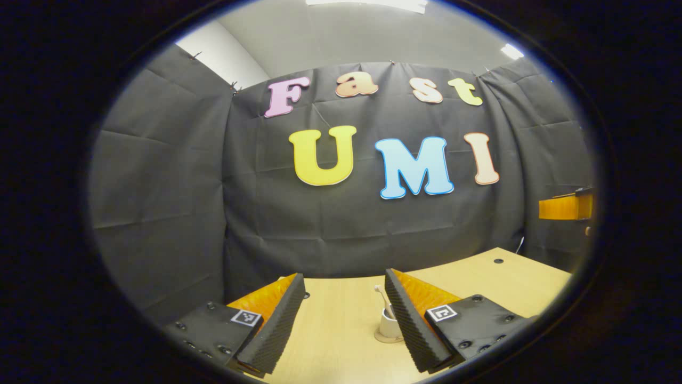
Checking: how far is point (x=334, y=118) from my camera right now?
A: 84.8 centimetres
B: 44.0 centimetres
A: 84.8 centimetres
distance from camera to point (x=288, y=216)?
A: 44.7 centimetres
B: 278.6 centimetres
C: 82.3 centimetres
D: 151.4 centimetres
C: 82.3 centimetres
What depth does the camera see point (x=341, y=88) at?
A: 85.2 centimetres
B: 145.6 centimetres
A: 85.2 centimetres
